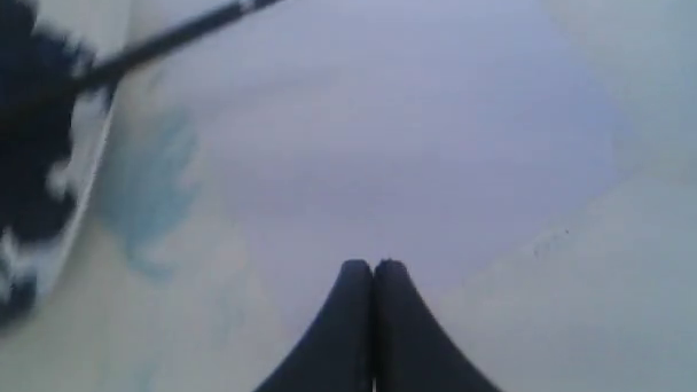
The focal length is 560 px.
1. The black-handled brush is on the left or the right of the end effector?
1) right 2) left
2
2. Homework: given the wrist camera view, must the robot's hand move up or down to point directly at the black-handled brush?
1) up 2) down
1
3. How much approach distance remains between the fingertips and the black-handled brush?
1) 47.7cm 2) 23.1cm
2
